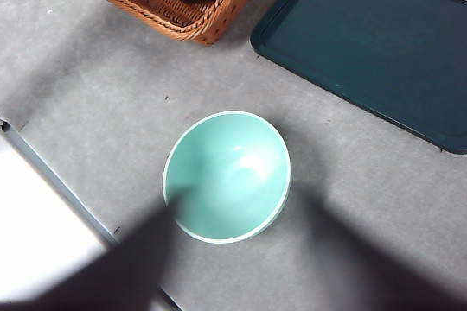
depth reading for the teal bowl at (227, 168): 40.3 centimeters
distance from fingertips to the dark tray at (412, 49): 33.6 centimeters
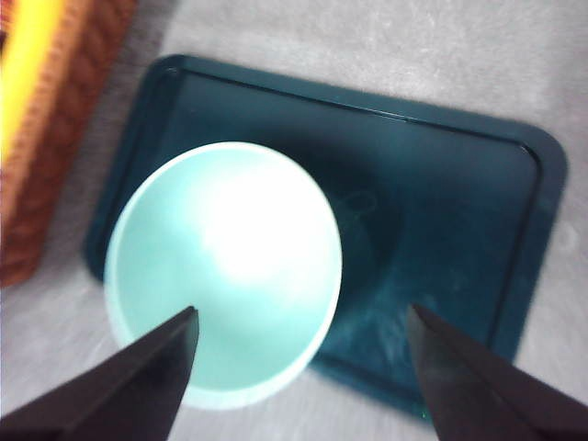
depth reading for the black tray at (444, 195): 22.7 centimeters
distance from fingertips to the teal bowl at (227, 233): 13.8 centimeters
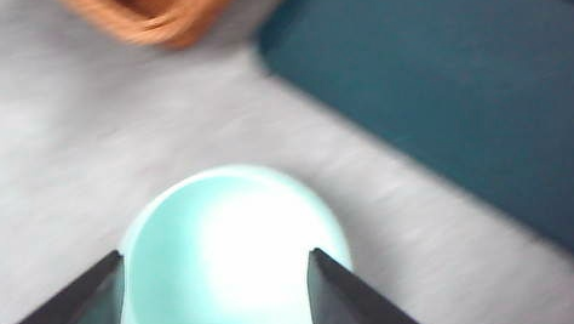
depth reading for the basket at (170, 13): 34.8 centimeters
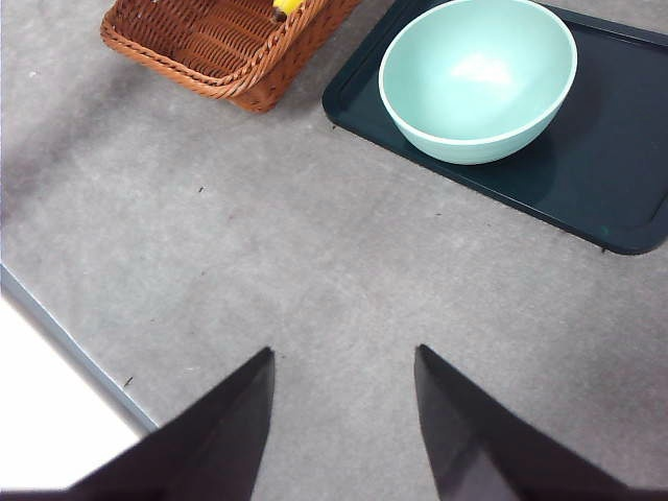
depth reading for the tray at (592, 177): 30.5 centimeters
